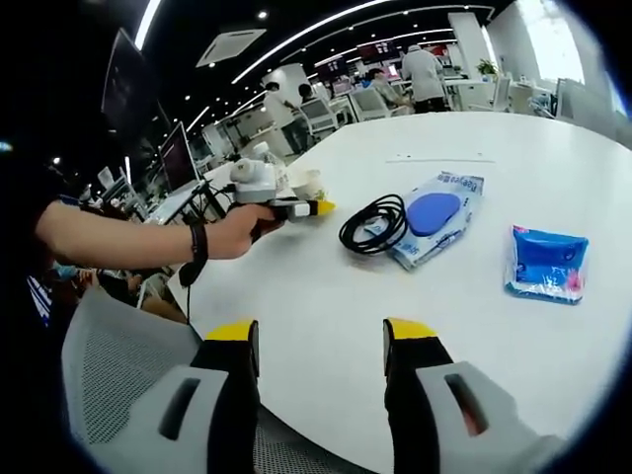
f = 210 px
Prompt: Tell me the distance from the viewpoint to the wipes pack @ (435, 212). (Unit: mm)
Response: 282

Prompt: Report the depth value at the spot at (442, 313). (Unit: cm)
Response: 18

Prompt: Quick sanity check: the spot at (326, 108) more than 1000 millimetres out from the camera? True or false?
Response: True

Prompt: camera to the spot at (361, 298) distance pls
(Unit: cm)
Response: 24

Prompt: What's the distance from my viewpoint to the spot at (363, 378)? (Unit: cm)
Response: 16

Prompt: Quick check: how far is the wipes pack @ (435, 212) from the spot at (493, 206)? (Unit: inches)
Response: 4

